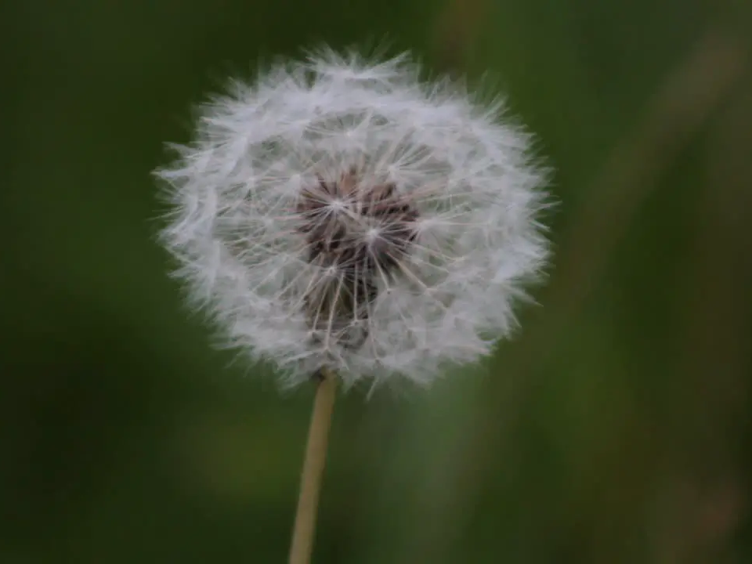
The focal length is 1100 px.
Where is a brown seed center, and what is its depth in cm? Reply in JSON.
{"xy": [352, 250], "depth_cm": 11.2}
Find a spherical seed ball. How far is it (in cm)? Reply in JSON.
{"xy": [356, 218], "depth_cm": 11.2}
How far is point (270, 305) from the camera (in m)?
0.119
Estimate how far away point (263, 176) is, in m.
0.121
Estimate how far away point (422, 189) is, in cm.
11.8
